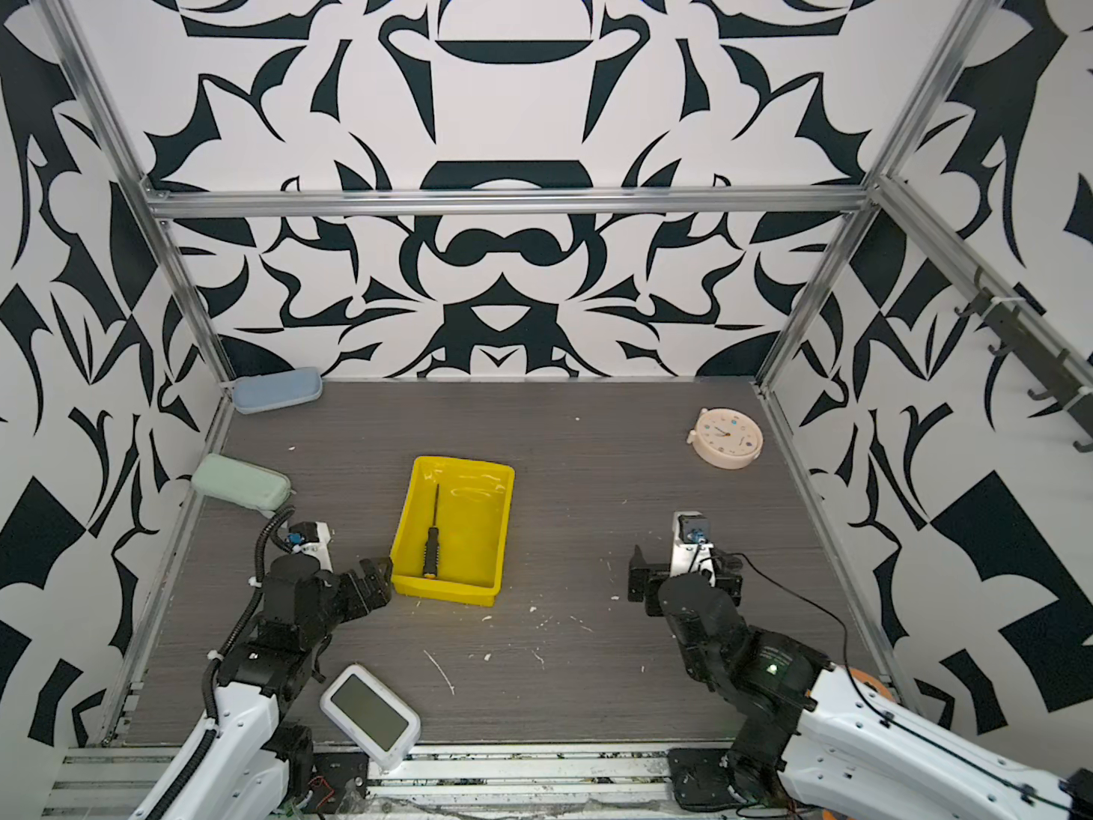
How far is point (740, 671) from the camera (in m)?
0.574
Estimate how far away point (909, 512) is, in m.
0.875
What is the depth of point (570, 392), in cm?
126.9
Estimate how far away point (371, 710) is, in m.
0.777
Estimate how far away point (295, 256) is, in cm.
104.9
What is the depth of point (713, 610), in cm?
56.6
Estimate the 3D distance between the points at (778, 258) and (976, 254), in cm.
32.7
